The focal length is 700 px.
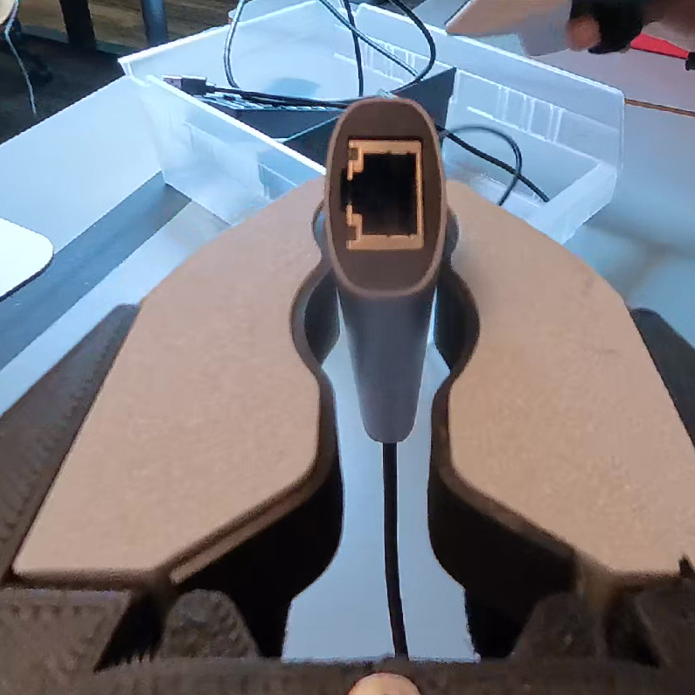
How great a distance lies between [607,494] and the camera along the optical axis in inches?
2.84

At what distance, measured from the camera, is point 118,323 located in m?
0.094

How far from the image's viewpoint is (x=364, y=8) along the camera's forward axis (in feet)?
1.837

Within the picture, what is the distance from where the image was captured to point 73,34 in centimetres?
237.2

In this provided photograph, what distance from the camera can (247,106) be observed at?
47.8cm

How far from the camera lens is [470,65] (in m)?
0.523
